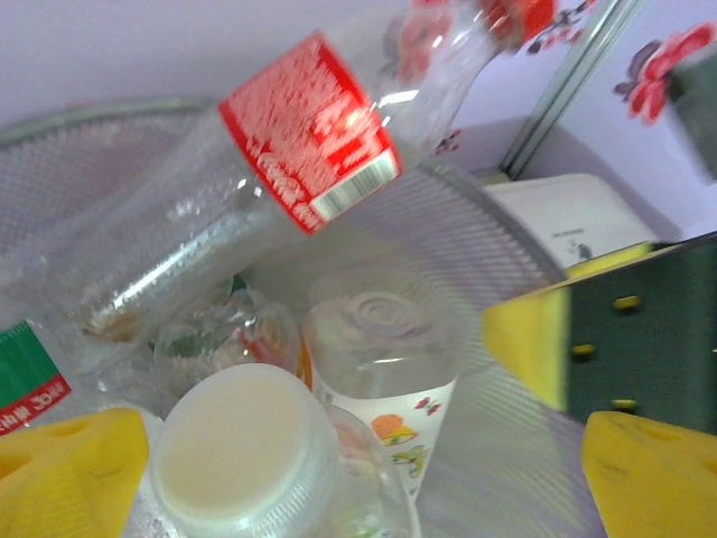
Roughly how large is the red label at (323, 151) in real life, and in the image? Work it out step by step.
Physical span: about 5.5 cm
Edges: (266, 68), (358, 201)
Apparent span = sqrt((358 - 266)^2 + (201 - 68)^2) = 162 px
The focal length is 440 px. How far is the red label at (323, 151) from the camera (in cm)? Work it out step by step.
Distance from the camera = focal length * physical span / apparent span = 440 * 5.5 / 162 = 14.9 cm
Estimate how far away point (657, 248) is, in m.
0.177
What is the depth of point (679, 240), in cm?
57.1
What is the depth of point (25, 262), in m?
0.185
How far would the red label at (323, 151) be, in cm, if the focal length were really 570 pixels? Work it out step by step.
Distance from the camera = focal length * physical span / apparent span = 570 * 5.5 / 162 = 19.4 cm
